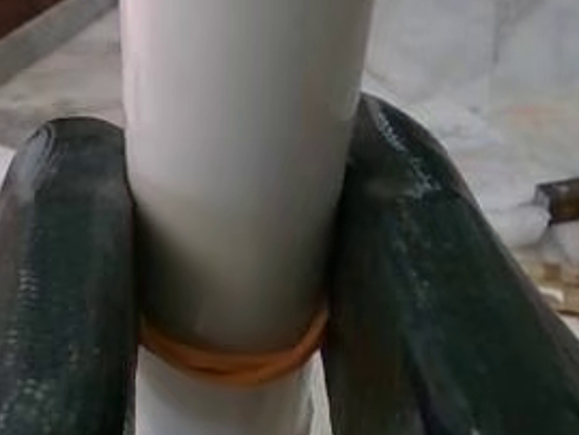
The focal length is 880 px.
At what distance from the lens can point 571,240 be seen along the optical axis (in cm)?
125.4

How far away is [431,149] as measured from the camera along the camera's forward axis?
0.093 meters

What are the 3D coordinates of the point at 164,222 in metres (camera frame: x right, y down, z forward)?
(-0.011, 0.000, 0.079)

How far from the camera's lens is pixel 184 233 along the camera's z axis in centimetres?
7.8

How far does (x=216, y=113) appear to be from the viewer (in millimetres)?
69

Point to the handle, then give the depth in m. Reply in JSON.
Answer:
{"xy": [242, 18], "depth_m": 0.064}

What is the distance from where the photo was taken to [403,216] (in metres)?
0.076

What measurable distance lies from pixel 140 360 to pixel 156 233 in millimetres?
19

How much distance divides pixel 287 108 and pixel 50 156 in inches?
1.07

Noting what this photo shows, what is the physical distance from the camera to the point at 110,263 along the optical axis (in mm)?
70

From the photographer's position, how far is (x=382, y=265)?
7.3cm

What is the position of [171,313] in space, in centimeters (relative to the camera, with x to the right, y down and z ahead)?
(-1.1, 0.9, 8.5)

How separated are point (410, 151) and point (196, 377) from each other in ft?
0.099

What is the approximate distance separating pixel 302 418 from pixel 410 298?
0.041m

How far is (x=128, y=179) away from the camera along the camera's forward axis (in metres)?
0.079
